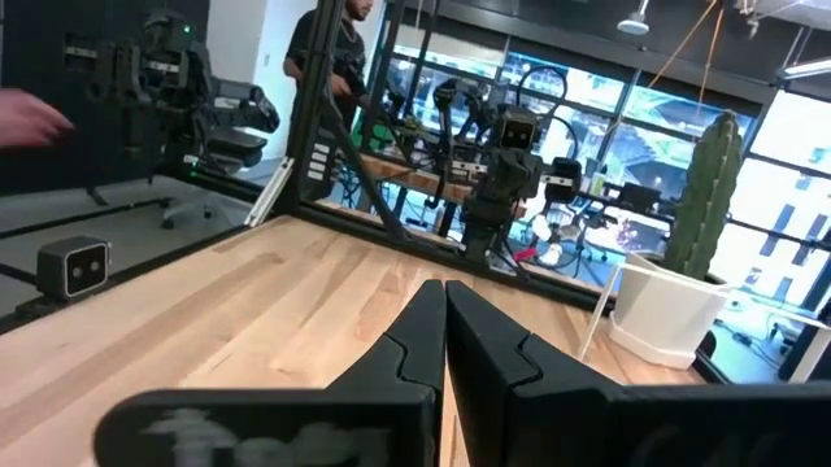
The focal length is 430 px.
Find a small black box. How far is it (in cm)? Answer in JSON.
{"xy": [73, 260], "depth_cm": 36.7}
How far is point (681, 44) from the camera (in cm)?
418.2
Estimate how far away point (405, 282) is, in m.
0.65
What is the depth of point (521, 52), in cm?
446.4
